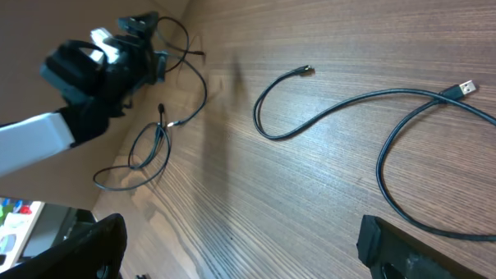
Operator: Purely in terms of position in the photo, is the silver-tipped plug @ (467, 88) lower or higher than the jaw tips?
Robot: Higher
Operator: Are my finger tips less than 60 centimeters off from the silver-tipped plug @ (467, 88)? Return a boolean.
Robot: True
